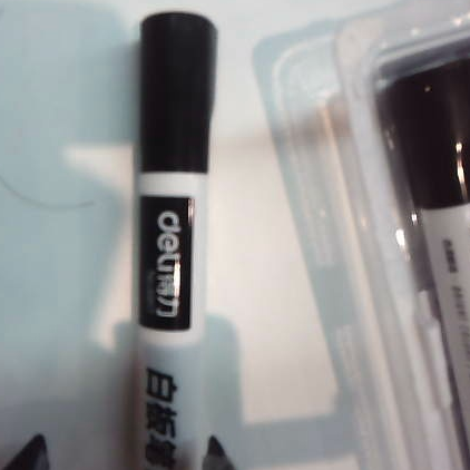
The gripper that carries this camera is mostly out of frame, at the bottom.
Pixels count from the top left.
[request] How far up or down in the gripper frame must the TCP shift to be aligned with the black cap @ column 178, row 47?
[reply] up 67 mm
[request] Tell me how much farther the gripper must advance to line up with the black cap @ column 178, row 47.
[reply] 41 mm
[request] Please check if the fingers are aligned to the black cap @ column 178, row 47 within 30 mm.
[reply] no
